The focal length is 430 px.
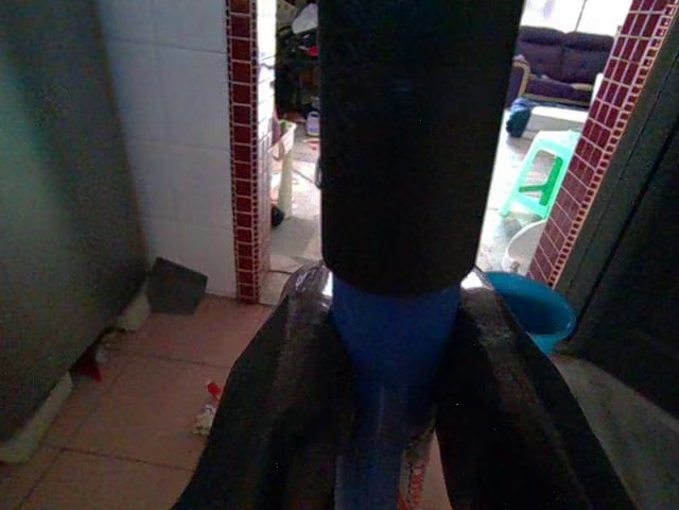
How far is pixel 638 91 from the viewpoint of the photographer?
938 millimetres

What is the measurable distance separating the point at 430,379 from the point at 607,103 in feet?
3.972

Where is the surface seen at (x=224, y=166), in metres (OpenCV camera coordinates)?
(-0.295, -0.211, 1.097)

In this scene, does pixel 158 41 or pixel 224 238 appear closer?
pixel 158 41

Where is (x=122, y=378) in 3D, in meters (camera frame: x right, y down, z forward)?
(-0.515, 0.305, 1.017)

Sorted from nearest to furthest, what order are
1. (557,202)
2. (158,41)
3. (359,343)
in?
(359,343), (158,41), (557,202)

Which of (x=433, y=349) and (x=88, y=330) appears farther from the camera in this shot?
(x=88, y=330)

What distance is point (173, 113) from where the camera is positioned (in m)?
1.051

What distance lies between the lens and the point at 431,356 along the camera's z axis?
7.0 cm

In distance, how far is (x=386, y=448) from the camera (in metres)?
0.080

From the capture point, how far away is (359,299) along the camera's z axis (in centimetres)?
6.3

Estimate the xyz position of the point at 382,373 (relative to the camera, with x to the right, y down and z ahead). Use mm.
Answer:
(7, 20, 70)

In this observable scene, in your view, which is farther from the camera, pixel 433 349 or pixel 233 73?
pixel 233 73

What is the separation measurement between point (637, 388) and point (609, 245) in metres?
0.380

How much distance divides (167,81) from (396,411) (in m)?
1.114

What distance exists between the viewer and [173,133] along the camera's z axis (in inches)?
42.37

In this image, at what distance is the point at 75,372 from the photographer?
1.024 meters

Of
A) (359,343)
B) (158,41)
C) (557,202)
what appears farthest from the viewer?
(557,202)

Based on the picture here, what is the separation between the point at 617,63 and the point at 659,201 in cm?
33.8

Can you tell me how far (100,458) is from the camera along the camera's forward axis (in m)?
0.865

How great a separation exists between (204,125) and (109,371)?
0.634 metres

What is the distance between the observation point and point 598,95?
42.60 inches
